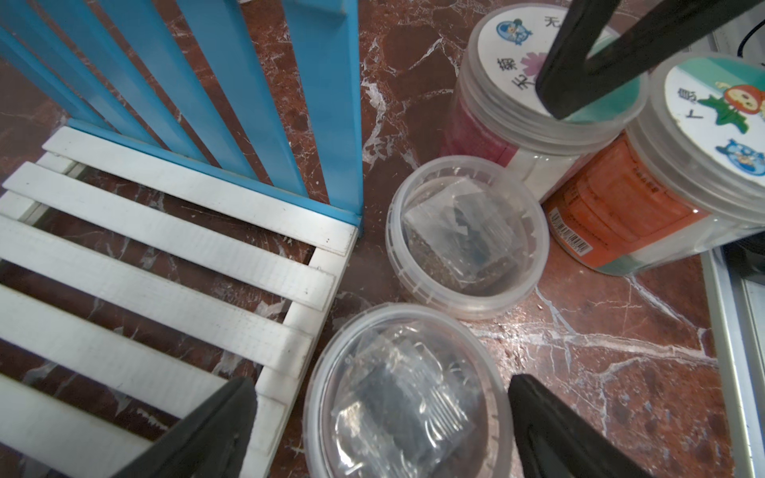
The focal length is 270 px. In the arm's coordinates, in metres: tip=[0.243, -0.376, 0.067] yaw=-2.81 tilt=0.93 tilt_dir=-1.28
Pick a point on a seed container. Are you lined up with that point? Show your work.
Seed container: at (408, 396)
Spot straight below the gripper: (381, 389)
Offset right in the image: about 0.010 m
Offset up in the image: about -0.002 m
Image right, in the arm's axes = (cos(yaw), sin(yaw)) = (cos(-2.81), sin(-2.81)) = (-0.946, -0.326)
Image up, in the arm's axes = (-sin(yaw), cos(yaw)) = (0.326, -0.946)
Move = offset right * image right + offset up * image up = 0.010 * (-0.946, -0.326) + (-0.002) * (0.326, -0.946) = (-0.010, -0.001) m
Target = tip + move = (0.243, -0.376) + (-0.010, -0.001) = (0.233, -0.377) m
Length of the move = sqrt((-0.010)^2 + (-0.001)^2) = 0.010 m
Lined up (within 0.02 m)? 0.010 < 0.02, so yes
